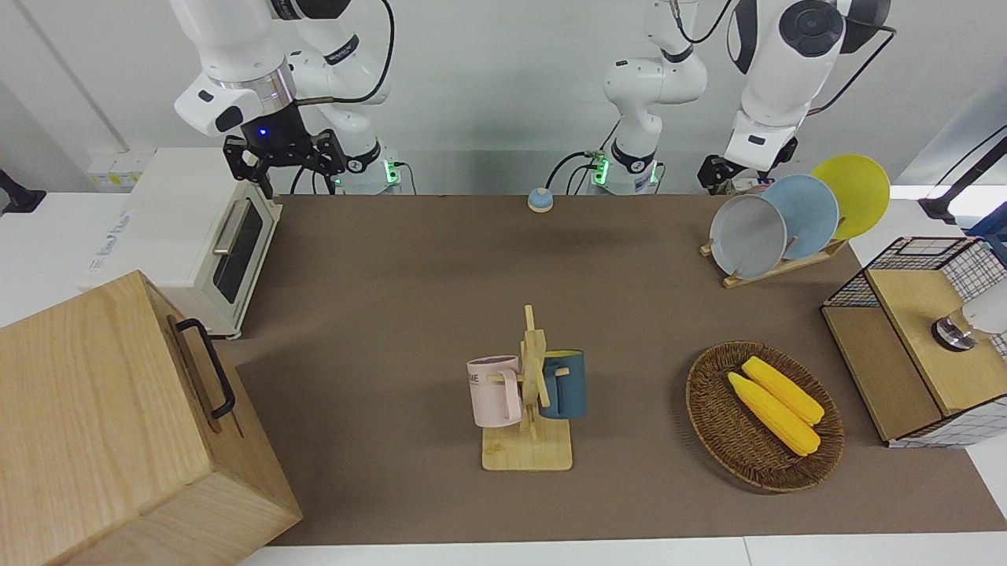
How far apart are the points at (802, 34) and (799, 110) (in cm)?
11.3
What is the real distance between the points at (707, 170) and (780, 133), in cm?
14.6
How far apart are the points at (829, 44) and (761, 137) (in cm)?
14.3
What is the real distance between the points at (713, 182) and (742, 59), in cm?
22.9
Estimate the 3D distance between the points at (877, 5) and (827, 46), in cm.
12.2
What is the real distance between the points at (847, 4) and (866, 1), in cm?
2.0
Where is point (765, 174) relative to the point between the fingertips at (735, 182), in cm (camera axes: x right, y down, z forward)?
4.0, -1.0, -2.4
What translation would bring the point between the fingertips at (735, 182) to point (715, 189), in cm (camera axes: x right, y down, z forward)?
-4.6, 1.7, -2.1
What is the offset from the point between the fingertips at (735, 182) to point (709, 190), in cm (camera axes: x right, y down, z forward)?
-5.6, 1.8, -1.8
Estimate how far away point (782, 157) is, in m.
0.81
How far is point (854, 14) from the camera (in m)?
0.60
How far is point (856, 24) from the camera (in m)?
0.61
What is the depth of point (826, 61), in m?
0.56
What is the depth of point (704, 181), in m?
0.83
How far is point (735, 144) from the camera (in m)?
0.69
